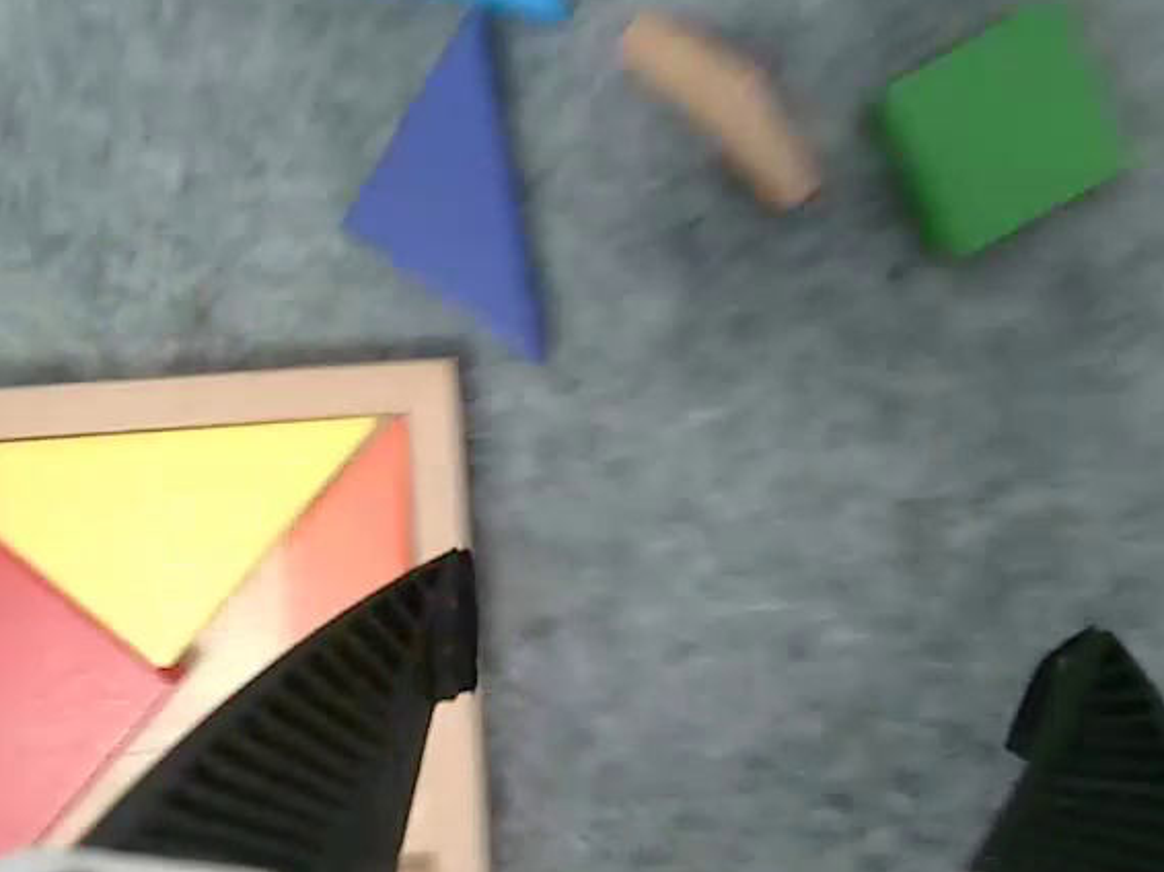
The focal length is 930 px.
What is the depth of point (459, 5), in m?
0.184
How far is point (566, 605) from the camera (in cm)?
20.0
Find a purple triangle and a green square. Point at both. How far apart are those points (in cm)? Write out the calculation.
Purple triangle: at (439, 210), depth ≈ 18.0 cm
Green square: at (1002, 132), depth ≈ 17.5 cm
Difference in the image plane ≈ 10.7 cm
Depth difference = 18.0 − 17.5 = 0.5 cm
Straight-line distance = √(difference in the image plane² + depth difference²) = √(10.7² + 0.5²) = 10.7 cm
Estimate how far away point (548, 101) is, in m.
0.186
